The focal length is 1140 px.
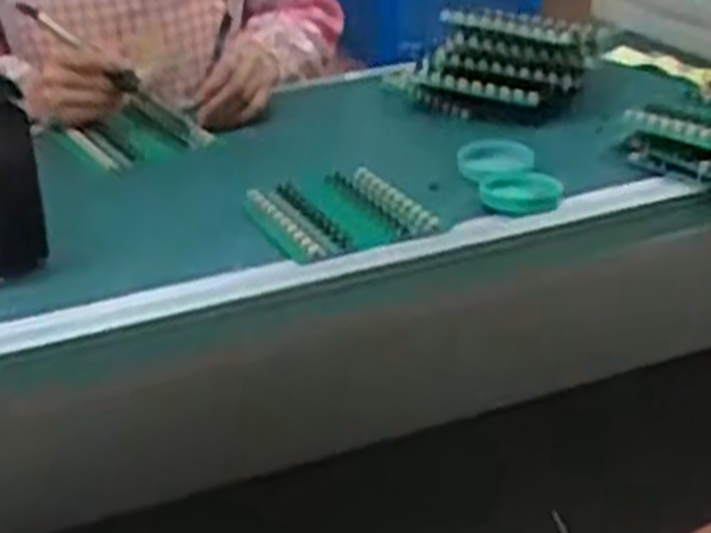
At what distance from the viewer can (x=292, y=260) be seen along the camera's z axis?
2.964 feet

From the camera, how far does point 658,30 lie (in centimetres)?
134.6

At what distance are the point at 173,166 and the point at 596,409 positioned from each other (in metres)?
0.550

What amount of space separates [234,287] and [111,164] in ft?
1.034

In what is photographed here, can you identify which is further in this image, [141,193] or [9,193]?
[141,193]

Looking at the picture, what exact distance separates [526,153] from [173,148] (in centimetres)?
33.6

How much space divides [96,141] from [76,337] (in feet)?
1.255

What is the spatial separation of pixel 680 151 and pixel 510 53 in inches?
8.59

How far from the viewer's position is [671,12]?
4.355 feet

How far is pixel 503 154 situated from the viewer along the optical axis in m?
1.046

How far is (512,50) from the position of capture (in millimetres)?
1149

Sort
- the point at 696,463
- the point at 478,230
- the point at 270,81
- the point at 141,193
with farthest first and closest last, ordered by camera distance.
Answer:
the point at 270,81 > the point at 141,193 > the point at 478,230 > the point at 696,463

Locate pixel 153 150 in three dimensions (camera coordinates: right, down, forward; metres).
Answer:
(-0.195, -0.112, 1.095)

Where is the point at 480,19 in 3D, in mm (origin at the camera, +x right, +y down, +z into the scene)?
(126, -249, 1158)

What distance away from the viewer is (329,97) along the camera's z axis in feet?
4.124

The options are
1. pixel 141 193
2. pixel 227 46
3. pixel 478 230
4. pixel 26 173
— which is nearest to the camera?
pixel 26 173

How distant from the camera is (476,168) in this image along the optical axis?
1.035m

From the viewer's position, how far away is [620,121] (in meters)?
1.089

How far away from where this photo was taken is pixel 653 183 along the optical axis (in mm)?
985

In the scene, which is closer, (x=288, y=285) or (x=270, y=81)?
(x=288, y=285)

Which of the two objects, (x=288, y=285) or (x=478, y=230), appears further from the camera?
(x=478, y=230)

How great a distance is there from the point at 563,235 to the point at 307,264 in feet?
0.721

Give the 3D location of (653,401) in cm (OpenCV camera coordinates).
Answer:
(16.9, 7.7, 65.5)
